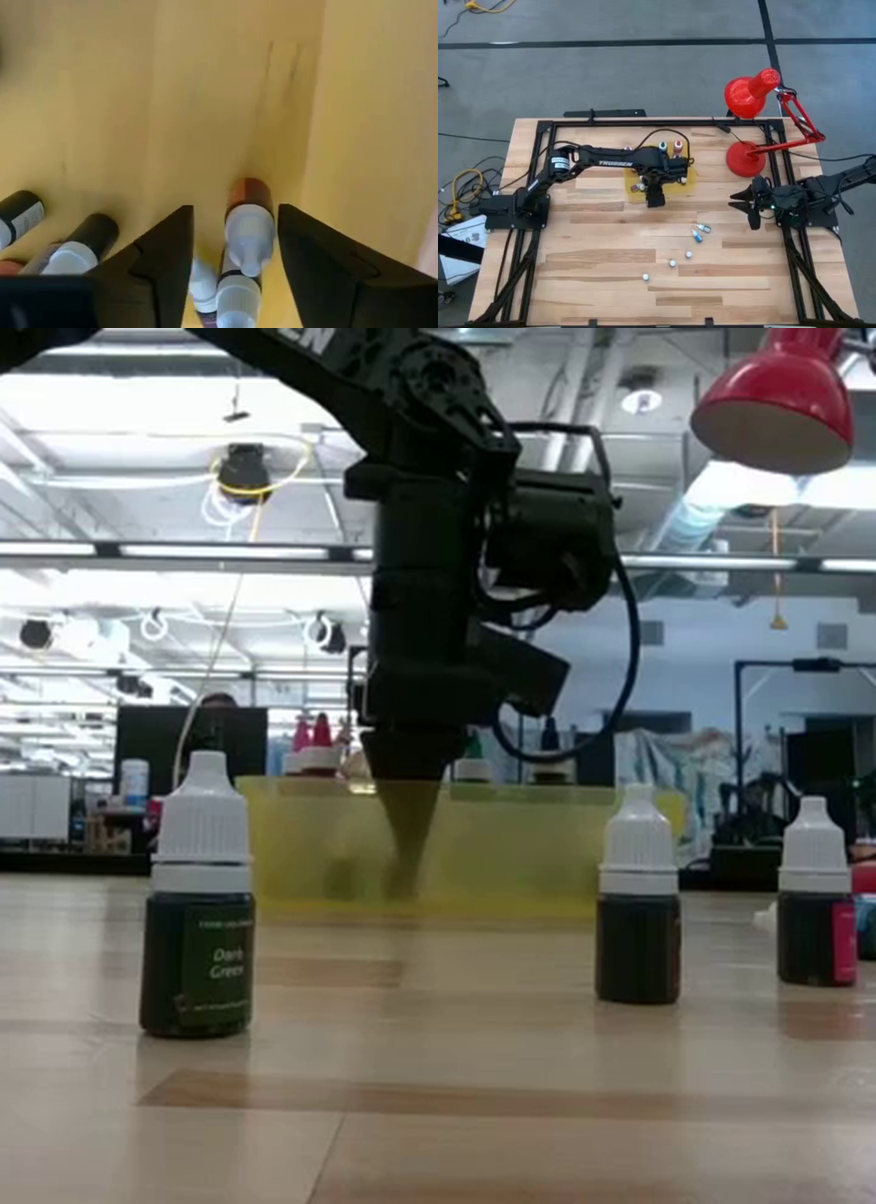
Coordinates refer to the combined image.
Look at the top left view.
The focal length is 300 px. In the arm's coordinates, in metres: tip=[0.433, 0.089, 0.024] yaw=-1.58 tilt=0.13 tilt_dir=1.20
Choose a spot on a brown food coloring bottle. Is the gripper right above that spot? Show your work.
Brown food coloring bottle: at (248, 225)
Spot straight below the gripper: (238, 219)
Offset right in the image ≈ 0.004 m
Offset up in the image ≈ 0.004 m
Image right, in the arm's axes = (cos(yaw), sin(yaw)) = (cos(-1.58), sin(-1.58)) = (-0.009, -1.000)
Image up, in the arm's axes = (-sin(yaw), cos(yaw)) = (1.000, -0.009)
Move = offset right × image right + offset up × image up = 0.004 × (-0.009, -1.000) + 0.004 × (1.000, -0.009) = (0.004, -0.004) m
New position = tip + move = (0.433, 0.089) + (0.004, -0.004) = (0.437, 0.085) m
Distance to move = √(0.004² + (-0.004)²) = 0.006 m
Lined up (within 0.02 m)? 0.006 < 0.02, so yes
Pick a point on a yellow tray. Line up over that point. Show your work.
Yellow tray: at (217, 108)
Spot straight below the gripper: (238, 219)
Offset right in the image ≈ -0.010 m
Offset up in the image ≈ 0.037 m
Image right, in the arm's axes = (cos(yaw), sin(yaw)) = (cos(-1.58), sin(-1.58)) = (-0.009, -1.000)
Image up, in the arm's axes = (-sin(yaw), cos(yaw)) = (1.000, -0.009)
Move = offset right × image right + offset up × image up = -0.010 × (-0.009, -1.000) + 0.037 × (1.000, -0.009) = (0.037, 0.010) m
New position = tip + move = (0.433, 0.089) + (0.037, 0.010) = (0.470, 0.099) m
Distance to move = √(0.037² + 0.010²) = 0.038 m
Lined up before moving (within 0.02 m)? 0.038 ≥ 0.02, so no
